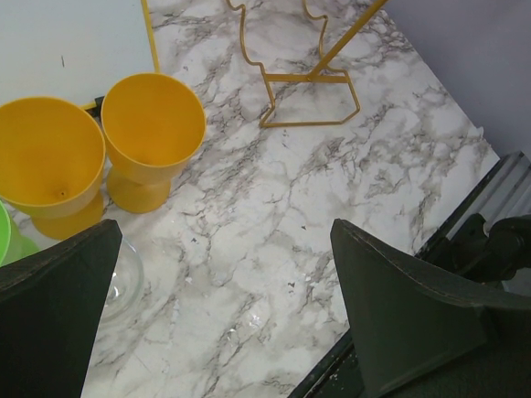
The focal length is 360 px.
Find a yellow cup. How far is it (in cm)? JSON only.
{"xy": [153, 118], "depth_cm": 34.2}
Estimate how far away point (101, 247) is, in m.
0.130
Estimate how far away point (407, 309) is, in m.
0.083
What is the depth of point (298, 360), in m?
0.430
